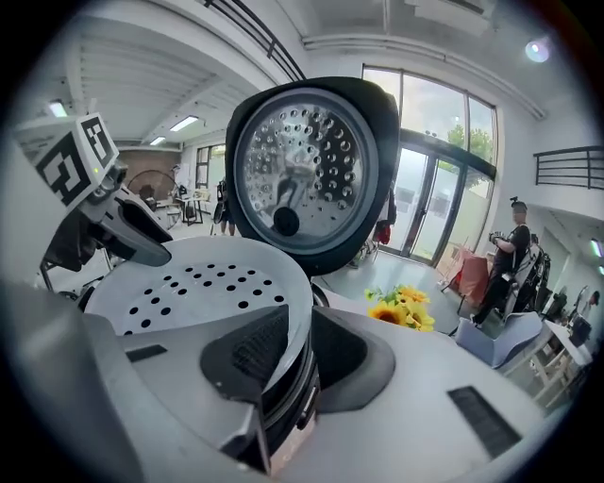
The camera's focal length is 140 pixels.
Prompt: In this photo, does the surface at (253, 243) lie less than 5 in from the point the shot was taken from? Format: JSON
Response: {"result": false}

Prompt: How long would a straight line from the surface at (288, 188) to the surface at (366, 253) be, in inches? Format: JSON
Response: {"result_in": 108.8}

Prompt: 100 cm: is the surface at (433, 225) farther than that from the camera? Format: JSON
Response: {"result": true}

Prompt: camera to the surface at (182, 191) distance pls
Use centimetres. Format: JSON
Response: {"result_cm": 369.1}

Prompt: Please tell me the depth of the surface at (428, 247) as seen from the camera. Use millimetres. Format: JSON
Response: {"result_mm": 2678}

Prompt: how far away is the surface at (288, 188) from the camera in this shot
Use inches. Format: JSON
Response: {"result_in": 7.8}

